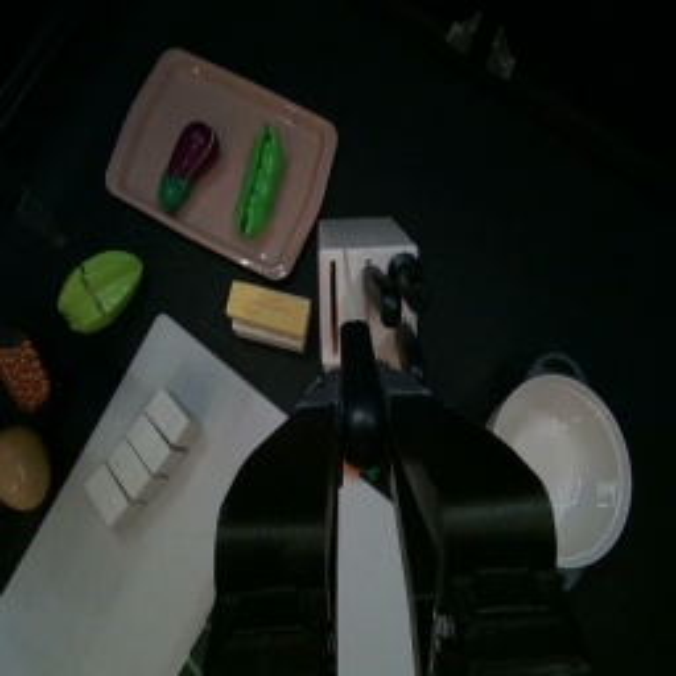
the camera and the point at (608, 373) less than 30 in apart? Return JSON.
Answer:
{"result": true}
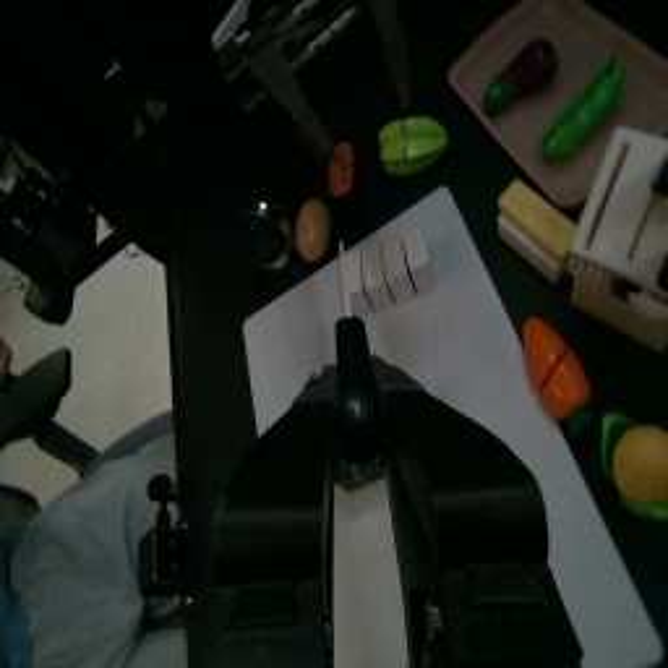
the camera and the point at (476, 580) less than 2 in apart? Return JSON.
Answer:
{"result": false}
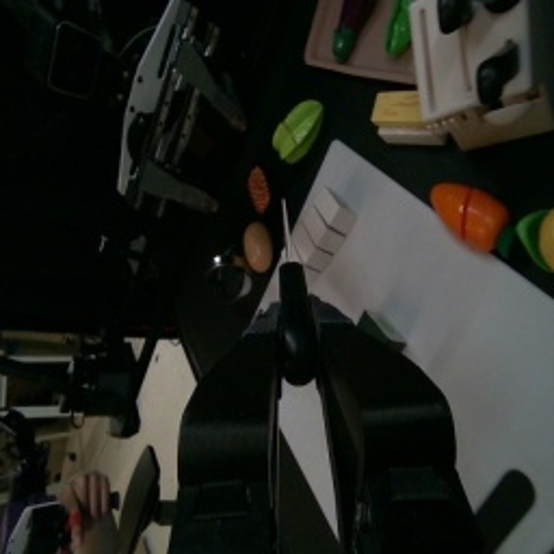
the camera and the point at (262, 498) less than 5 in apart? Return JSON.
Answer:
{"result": true}
